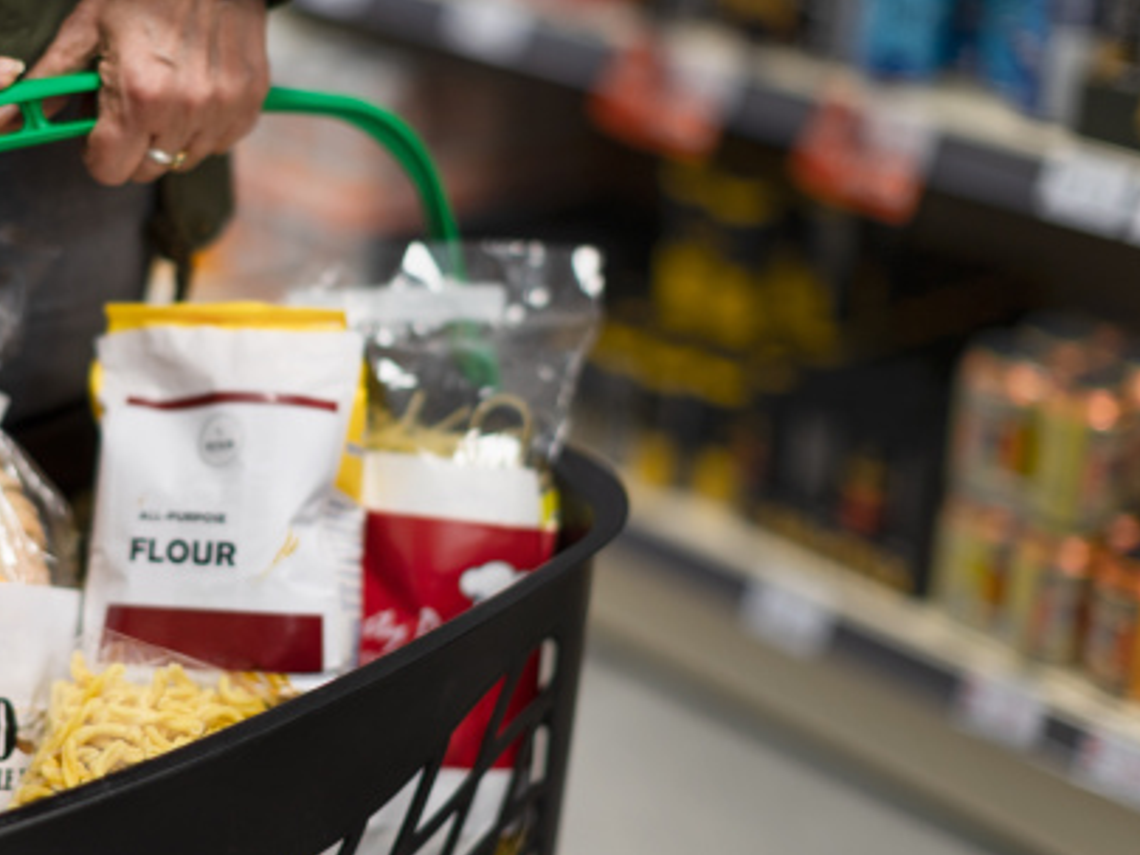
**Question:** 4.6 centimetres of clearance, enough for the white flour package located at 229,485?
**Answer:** no

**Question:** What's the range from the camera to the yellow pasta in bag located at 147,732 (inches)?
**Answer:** 39.7 inches

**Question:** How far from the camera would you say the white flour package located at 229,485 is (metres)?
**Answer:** 1.104 metres

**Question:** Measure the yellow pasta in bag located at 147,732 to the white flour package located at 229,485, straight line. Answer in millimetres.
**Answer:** 135 millimetres

